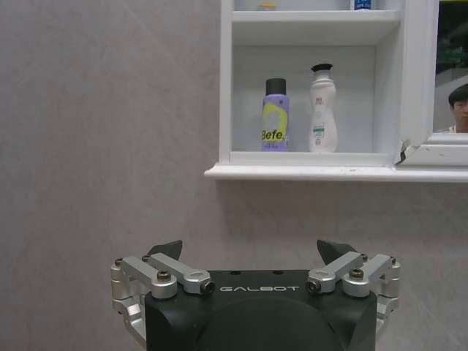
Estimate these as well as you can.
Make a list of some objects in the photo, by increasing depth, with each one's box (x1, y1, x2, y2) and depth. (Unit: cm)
- mirror: [433, 0, 468, 134], 45.8 cm
- purple spray bottle: [262, 78, 290, 152], 46.3 cm
- white lotion bottle: [309, 64, 338, 154], 47.0 cm
- white wall cabinet: [205, 0, 468, 182], 49.5 cm

